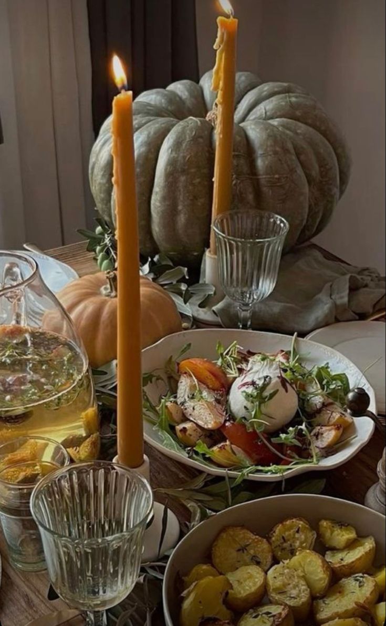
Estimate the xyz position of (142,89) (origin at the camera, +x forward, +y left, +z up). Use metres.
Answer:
(1.67, 0.11, 0.47)

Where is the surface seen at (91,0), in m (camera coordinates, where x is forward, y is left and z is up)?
(1.54, 0.20, 0.61)

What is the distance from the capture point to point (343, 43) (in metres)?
1.76

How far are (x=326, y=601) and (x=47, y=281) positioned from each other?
1.87 feet

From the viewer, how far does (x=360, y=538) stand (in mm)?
596

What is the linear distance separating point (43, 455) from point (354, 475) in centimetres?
28

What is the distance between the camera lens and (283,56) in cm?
191

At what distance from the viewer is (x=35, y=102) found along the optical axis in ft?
5.26

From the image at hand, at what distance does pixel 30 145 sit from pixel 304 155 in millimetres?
779

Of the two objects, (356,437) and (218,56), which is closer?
(356,437)

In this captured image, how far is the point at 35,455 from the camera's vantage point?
0.63 m

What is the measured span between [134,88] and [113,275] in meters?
0.91

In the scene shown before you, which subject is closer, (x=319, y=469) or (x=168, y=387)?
(x=319, y=469)

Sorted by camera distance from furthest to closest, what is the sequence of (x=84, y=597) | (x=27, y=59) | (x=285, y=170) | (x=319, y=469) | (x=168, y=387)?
(x=27, y=59)
(x=285, y=170)
(x=168, y=387)
(x=319, y=469)
(x=84, y=597)

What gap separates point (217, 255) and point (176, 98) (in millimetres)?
357

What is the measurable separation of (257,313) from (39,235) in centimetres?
93

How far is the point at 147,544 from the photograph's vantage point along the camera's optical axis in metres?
0.62

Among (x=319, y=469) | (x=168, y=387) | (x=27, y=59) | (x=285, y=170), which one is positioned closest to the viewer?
(x=319, y=469)

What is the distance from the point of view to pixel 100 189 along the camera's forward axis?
109cm

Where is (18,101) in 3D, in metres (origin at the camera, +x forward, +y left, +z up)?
(1.59, 0.35, 0.43)

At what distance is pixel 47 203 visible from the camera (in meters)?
1.73

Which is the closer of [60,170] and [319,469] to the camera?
[319,469]

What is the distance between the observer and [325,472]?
71cm
